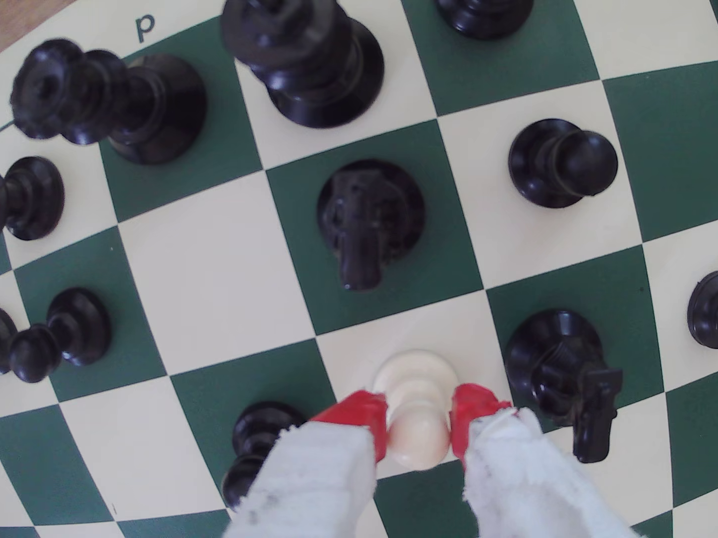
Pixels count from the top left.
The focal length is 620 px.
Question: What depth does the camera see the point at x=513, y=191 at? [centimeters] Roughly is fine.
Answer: 12

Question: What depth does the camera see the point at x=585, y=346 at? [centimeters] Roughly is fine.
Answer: 11

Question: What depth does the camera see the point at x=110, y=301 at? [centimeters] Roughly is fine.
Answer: 13

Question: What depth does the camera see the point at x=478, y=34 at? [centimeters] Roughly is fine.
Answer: 12

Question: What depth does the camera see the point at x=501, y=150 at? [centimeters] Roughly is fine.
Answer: 12

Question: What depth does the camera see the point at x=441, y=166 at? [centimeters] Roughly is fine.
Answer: 12

